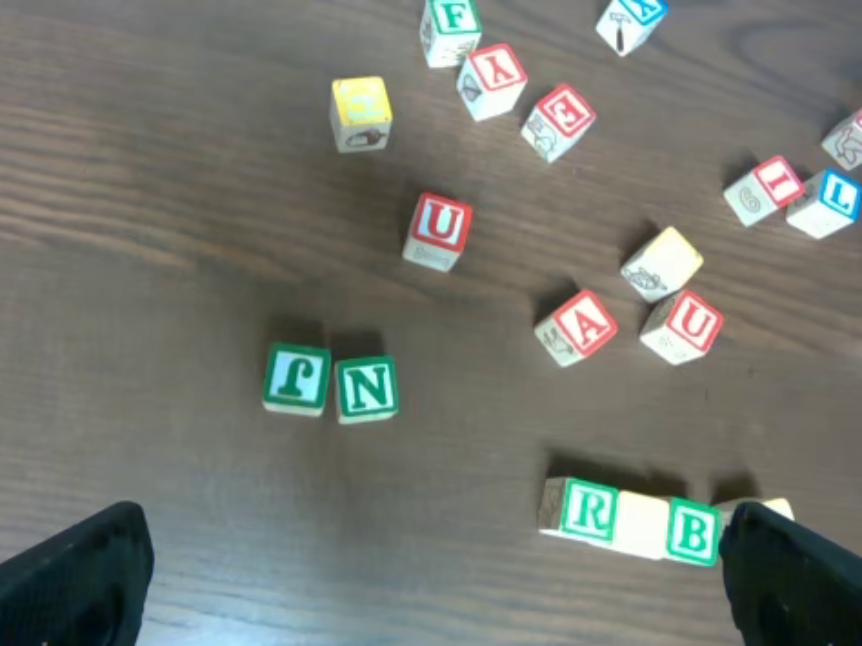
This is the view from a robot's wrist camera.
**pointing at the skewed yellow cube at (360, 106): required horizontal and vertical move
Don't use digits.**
Four centimetres left / four centimetres up

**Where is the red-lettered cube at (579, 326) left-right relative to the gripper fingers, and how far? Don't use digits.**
Eight centimetres right

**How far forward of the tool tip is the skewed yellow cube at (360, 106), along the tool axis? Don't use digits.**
Twenty-nine centimetres

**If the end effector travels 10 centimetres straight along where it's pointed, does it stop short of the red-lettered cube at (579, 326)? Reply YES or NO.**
YES

